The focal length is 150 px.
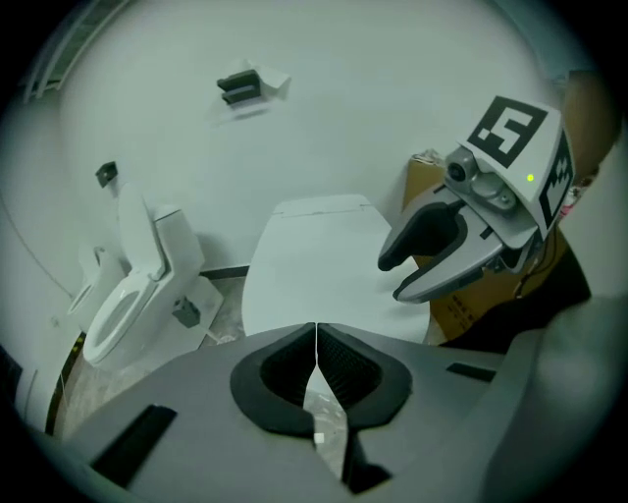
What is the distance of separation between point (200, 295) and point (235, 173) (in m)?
0.652

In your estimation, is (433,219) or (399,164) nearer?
(433,219)

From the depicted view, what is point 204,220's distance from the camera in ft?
2.463

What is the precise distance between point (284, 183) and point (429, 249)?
0.697 meters

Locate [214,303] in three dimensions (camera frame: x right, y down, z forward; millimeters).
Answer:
(-586, 299, 746)

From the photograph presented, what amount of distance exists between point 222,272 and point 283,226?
2.586 ft

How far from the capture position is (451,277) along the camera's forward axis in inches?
3.06

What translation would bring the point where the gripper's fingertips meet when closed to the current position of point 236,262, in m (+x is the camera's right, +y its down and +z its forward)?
(-0.535, 0.020, 0.827)

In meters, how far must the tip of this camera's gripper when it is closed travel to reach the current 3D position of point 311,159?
0.717

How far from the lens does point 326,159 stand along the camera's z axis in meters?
0.636

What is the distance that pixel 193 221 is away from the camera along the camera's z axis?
0.745 metres

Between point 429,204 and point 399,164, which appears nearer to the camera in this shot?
point 429,204

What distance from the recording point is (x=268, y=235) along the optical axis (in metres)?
0.444

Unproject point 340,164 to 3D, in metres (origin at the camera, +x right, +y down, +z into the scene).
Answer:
(0.128, -0.425, 0.652)

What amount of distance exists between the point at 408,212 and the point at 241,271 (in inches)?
41.26

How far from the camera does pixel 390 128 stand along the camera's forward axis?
0.554 metres

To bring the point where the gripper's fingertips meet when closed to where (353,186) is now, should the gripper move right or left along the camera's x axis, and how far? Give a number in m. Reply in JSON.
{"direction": "right", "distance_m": 0.193}

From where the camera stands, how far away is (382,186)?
28.29 inches

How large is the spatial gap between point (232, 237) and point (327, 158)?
690mm

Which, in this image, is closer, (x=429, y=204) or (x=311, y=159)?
(x=429, y=204)

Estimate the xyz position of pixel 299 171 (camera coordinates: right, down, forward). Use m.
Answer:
(-0.072, -0.388, 0.660)

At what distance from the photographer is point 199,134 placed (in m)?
0.497

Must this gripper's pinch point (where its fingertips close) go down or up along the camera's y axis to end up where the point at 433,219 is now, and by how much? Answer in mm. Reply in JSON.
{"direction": "up", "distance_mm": 86}

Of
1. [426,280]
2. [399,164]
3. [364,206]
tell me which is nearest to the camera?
[426,280]

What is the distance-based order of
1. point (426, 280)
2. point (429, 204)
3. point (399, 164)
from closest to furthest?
point (426, 280), point (429, 204), point (399, 164)

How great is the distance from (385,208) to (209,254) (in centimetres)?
115.8

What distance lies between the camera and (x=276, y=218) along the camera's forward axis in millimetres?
530
